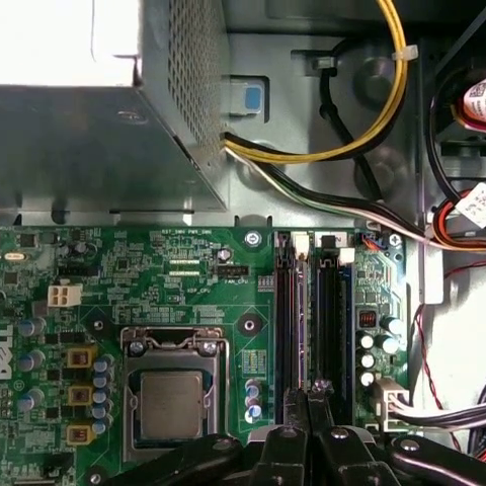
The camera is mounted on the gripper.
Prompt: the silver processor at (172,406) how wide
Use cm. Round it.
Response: 3 cm.

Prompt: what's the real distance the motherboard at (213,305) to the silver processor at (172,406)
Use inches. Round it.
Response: 2 in.

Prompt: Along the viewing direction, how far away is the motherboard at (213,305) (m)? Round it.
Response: 0.20 m.

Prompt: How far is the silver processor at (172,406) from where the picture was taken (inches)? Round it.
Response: 8 in.

